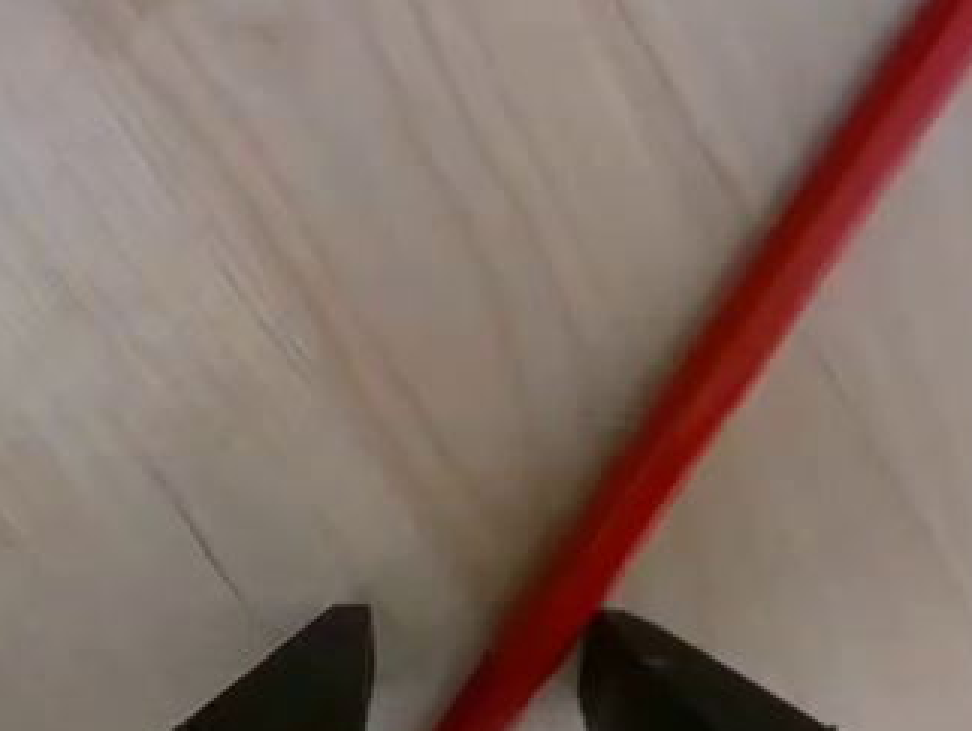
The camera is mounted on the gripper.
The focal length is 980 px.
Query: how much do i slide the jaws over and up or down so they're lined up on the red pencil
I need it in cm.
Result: 3.6 centimeters to the right, 6.3 centimeters up
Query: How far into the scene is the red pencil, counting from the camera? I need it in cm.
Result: 7.8 centimeters
